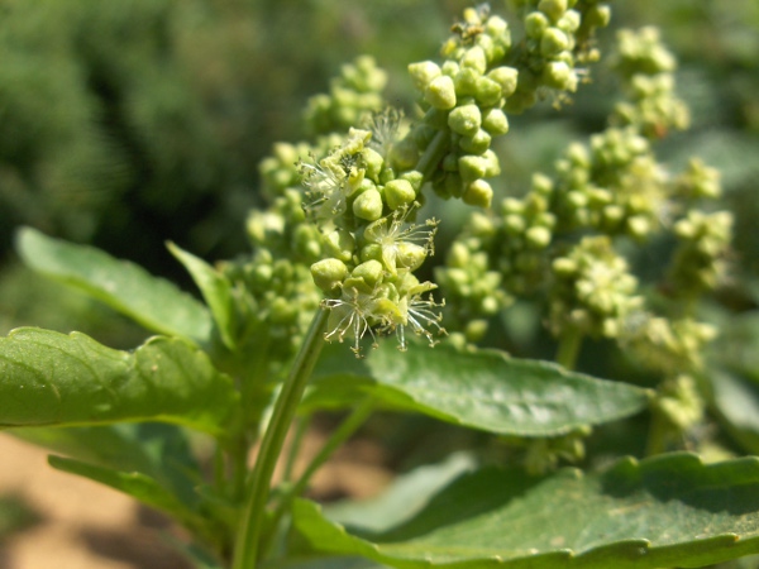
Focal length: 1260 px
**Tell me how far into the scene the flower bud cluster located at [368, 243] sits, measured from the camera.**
57 mm

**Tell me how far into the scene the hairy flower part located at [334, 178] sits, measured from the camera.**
60 mm

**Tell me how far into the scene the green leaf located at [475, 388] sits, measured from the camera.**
68 mm

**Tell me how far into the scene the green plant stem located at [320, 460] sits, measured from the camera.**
74 mm

